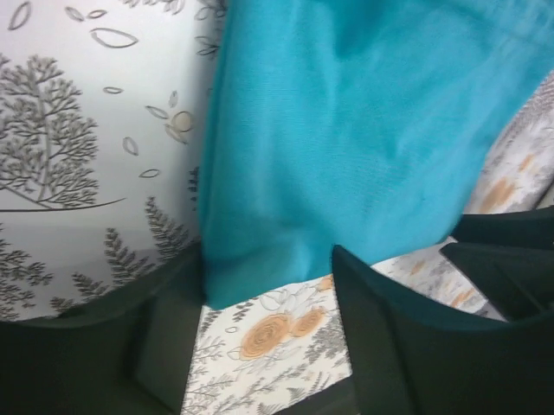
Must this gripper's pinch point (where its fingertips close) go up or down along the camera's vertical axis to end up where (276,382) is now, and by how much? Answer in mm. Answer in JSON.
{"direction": "down", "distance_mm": 121}

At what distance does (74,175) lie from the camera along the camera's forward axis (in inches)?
4.11

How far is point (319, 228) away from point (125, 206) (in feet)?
0.302

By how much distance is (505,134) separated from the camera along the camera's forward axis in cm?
28.8

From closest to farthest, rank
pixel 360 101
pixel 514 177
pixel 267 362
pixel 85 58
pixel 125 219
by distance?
pixel 85 58
pixel 125 219
pixel 360 101
pixel 267 362
pixel 514 177

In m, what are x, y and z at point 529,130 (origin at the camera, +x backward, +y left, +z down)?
(-0.320, -0.247, -0.077)

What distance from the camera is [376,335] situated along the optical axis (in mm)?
83

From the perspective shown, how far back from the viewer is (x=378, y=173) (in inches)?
6.91

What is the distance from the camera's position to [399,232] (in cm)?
22.5

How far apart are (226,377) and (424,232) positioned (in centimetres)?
17.4

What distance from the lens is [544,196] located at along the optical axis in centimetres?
48.4

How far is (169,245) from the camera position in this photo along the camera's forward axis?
13.9 cm

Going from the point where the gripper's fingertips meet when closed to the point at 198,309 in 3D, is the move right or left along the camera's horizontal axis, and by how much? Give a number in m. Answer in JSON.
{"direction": "left", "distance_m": 0.026}

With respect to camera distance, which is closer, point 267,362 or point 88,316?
point 88,316

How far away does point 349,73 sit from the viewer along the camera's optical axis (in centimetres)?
13.8

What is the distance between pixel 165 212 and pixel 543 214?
29.6 cm

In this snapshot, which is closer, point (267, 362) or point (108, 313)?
point (108, 313)

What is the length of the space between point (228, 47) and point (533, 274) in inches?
10.35

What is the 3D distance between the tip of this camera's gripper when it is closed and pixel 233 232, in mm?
20

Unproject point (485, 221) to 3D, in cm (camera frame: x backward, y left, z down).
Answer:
(-28.1, -18.0, 0.9)

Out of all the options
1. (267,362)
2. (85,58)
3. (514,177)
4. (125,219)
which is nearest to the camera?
(85,58)

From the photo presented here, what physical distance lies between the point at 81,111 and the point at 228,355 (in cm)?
16.7

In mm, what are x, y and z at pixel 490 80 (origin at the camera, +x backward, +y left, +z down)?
(-195, -128, -76)

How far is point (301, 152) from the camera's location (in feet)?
0.464

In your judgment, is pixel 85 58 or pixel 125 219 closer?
pixel 85 58

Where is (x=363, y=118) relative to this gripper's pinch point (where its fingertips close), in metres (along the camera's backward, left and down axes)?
(-0.006, -0.044, -0.060)

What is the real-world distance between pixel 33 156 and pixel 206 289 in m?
0.080
